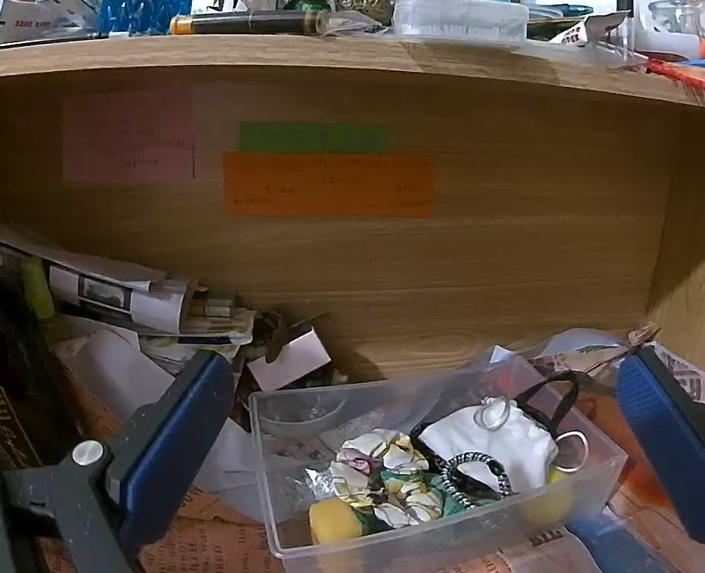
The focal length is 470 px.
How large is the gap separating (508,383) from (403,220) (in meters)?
0.198

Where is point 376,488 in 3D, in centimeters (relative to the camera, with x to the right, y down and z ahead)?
(1.3, 14.5, 31.2)

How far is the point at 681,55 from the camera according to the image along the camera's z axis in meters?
0.256

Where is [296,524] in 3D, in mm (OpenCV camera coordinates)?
(-49, 186, 330)

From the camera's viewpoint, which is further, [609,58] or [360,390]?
[360,390]

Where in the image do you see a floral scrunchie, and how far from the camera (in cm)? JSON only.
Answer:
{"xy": [385, 479], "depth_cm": 32.0}

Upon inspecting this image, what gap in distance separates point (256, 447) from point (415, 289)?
25.2 centimetres

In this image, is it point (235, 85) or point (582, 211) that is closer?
point (235, 85)

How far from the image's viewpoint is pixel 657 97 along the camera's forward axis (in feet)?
0.731

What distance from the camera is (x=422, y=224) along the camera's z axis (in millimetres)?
469

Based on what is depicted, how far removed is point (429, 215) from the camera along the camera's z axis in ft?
1.528

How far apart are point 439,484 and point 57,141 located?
1.548 feet

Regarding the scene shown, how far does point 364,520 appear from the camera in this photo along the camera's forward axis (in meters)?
0.274

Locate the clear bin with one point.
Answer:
[298,521]

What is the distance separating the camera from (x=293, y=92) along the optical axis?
15.90 inches

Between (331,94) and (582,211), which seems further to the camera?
(582,211)

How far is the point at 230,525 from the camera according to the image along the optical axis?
328 millimetres

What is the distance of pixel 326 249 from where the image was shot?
468mm

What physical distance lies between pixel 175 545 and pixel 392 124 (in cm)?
41.9
